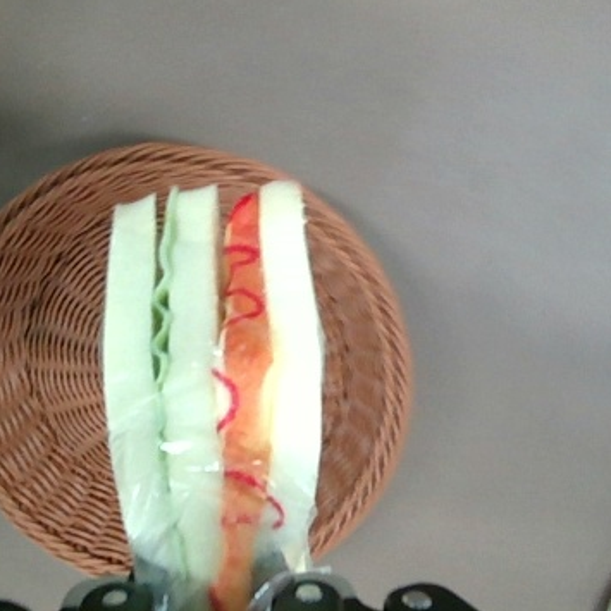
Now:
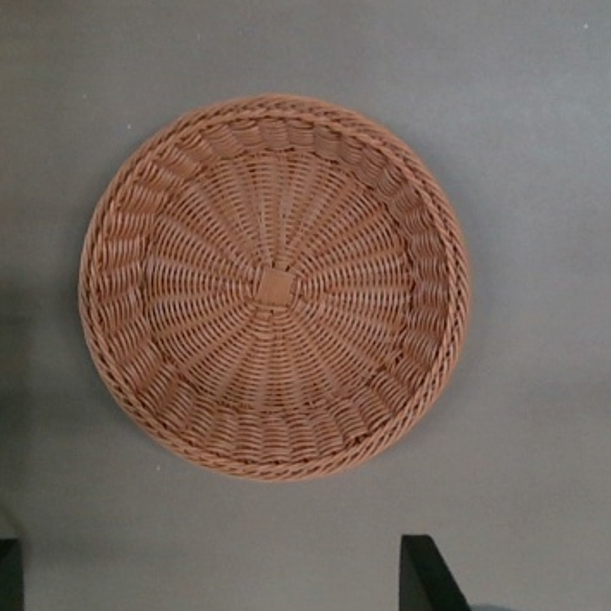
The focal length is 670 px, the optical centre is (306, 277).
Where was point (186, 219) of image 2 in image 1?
hidden
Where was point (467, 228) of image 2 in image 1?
[422, 378]
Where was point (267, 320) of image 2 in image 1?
hidden
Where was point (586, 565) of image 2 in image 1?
out of view
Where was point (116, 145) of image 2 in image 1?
[62, 132]
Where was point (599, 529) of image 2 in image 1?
out of view
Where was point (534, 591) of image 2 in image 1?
out of view
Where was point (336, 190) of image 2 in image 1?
hidden
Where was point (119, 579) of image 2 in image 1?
out of view
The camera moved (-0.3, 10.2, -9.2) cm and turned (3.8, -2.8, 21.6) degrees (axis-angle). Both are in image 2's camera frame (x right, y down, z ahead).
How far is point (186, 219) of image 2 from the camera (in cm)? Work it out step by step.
Same point in image 1: hidden, so can't triangulate
Depth ≈ 53.3 cm
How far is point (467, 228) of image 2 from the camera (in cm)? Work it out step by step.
Same point in image 1: (422, 378)
Lens distortion: small
With the camera's turn undone = (422, 378) rotated by (-3.8, 2.8, -21.6) degrees = (495, 367)
Parallax in y = 367 − 228 = 139 px
Pixels from centre = 367 − 277 = 90 px
Depth = (focal length × move down − pixels from centre × move ahead) ÷ parallax = (670 × 10.2 − 90 × (-9.2)) ÷ 139 = (6834 − (-828)) ÷ 139 = 7662 ÷ 139 = 55.1 cm
